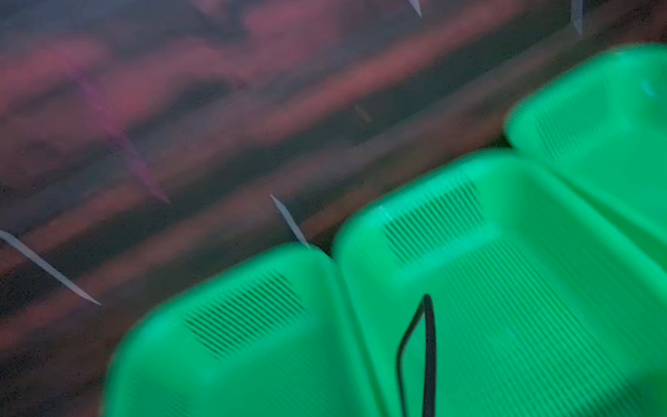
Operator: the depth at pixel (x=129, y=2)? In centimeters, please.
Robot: 41.5 cm
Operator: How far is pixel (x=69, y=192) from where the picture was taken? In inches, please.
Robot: 18.5 in
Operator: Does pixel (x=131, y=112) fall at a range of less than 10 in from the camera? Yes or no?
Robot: no
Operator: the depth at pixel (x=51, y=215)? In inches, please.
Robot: 18.8 in
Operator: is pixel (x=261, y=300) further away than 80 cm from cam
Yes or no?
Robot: no
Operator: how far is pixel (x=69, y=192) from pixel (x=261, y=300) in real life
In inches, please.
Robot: 8.6 in
